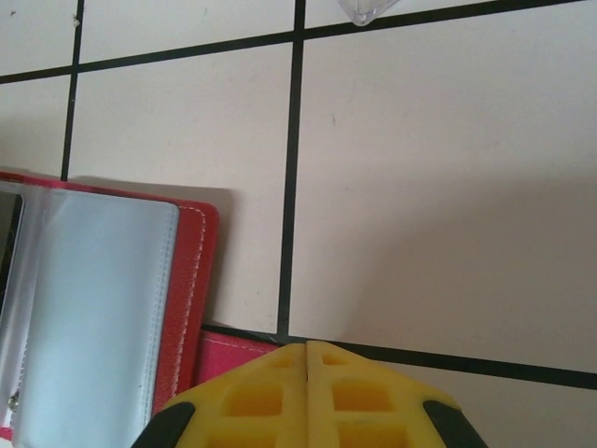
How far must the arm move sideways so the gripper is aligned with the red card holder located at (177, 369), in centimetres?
left by 4.1 cm
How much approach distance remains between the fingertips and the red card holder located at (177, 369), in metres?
0.017 m
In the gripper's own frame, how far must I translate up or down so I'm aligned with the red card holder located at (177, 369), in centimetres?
down by 2.0 cm
